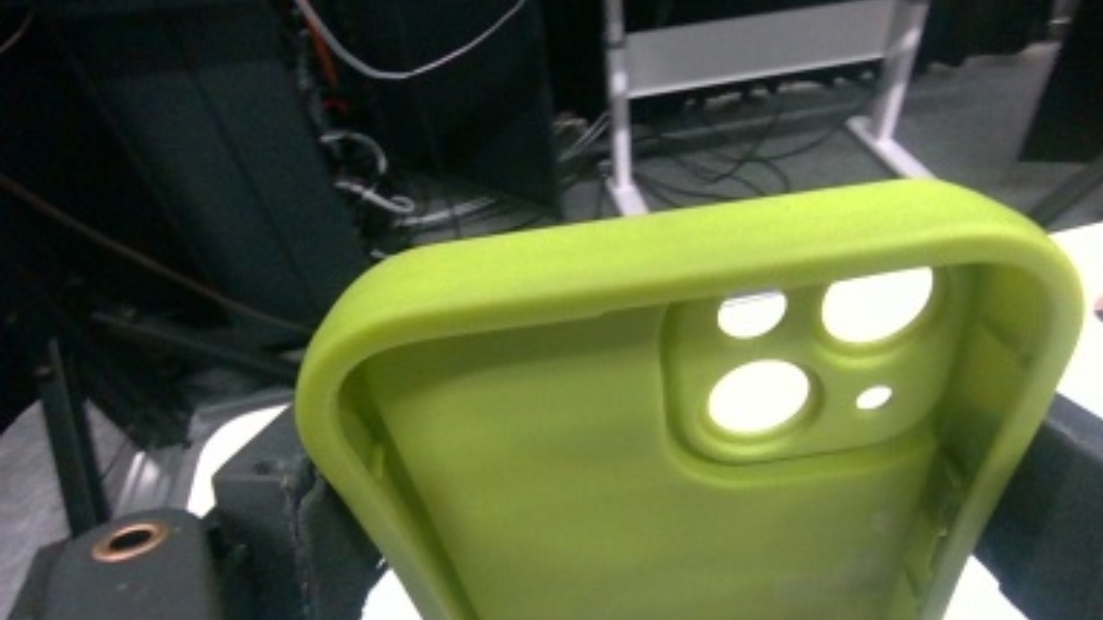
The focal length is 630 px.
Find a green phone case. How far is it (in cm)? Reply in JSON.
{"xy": [638, 528], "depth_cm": 8.0}
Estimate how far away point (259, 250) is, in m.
1.07
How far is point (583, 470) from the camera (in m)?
0.07
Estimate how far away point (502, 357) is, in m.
0.06
